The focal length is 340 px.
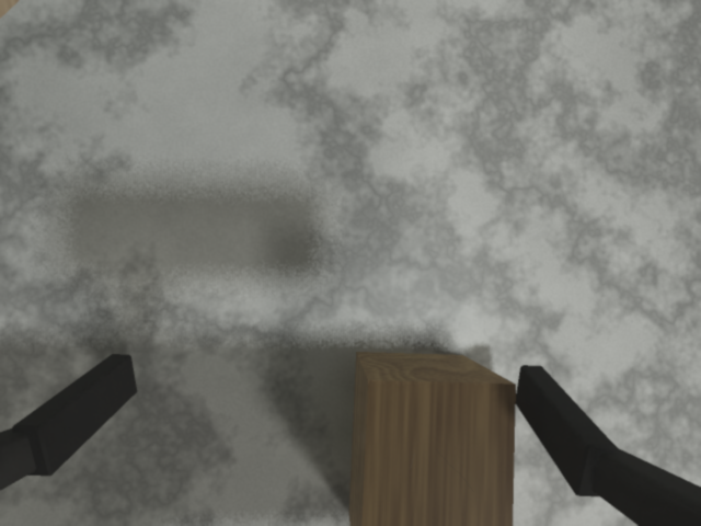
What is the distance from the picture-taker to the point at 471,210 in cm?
11.4

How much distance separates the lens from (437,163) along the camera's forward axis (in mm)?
114

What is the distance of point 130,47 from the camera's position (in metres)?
0.109

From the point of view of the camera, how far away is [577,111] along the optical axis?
0.119m

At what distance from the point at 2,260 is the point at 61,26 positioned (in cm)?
7.4

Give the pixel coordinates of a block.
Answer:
[431,442]

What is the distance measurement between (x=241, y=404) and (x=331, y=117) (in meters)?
0.095

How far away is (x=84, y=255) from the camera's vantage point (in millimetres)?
105

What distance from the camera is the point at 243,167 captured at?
110 millimetres

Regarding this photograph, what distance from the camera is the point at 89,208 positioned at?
10.6 cm

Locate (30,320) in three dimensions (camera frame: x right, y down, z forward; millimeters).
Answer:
(-95, 17, 103)

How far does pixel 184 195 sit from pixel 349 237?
0.175 ft

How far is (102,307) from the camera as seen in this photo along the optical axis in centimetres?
10.4

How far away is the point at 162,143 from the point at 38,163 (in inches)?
1.46

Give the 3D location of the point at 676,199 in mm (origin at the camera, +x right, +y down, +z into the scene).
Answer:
(113, -22, 120)
